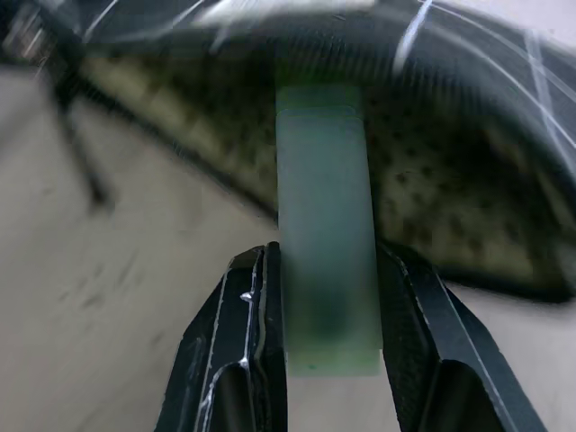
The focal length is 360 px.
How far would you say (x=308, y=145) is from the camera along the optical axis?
0.291 ft

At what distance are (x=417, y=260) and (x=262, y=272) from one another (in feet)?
0.11

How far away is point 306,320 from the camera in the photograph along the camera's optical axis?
81 millimetres

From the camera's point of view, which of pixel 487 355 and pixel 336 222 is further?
pixel 336 222

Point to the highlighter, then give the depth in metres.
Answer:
(324, 225), 0.085 metres

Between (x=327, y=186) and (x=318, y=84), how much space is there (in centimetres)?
2.5

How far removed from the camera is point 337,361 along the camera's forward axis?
0.263ft

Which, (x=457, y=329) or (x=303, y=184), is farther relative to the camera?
(x=303, y=184)

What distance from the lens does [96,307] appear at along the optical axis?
0.13 meters

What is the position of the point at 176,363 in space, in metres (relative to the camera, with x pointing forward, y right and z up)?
(0.061, -0.018, -0.025)

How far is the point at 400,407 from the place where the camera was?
7.3 centimetres

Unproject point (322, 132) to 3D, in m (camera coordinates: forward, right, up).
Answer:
(0.089, 0.010, 0.021)

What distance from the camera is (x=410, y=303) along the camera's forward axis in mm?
65

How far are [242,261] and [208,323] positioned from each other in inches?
0.76

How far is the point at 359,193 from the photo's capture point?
8.6 cm

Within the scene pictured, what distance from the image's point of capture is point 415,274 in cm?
7.1

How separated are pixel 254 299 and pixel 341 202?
1.29 inches
